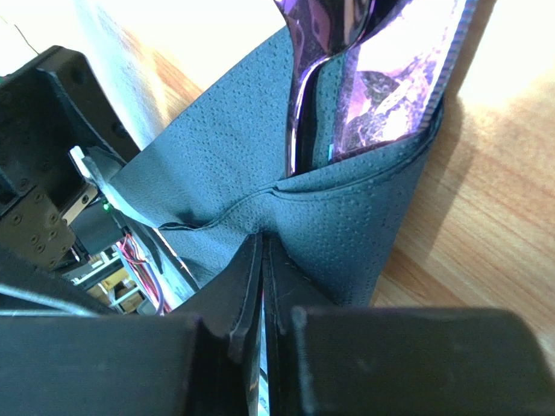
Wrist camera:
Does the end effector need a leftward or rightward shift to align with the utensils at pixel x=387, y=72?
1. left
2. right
2.
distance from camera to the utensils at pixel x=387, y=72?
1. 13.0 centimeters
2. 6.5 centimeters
2.
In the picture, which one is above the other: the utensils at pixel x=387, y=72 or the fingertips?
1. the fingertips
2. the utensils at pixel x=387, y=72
2.
